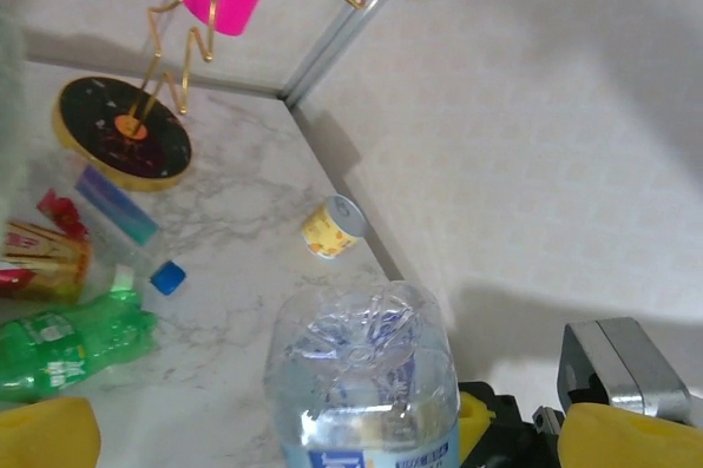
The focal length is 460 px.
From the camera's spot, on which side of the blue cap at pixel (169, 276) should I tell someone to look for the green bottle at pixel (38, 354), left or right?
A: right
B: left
B
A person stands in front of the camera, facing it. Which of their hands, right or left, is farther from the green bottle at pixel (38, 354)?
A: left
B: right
A
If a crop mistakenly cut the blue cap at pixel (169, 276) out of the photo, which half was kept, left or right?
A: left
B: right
B
